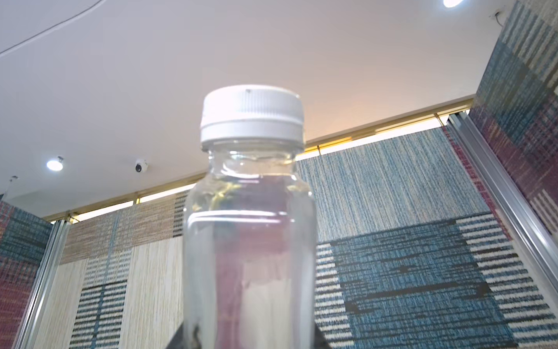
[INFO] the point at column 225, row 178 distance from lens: 2.8 inches.
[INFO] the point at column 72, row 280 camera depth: 27.7 inches.
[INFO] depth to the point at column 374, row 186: 25.5 inches.
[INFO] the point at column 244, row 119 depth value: 2.8 inches.
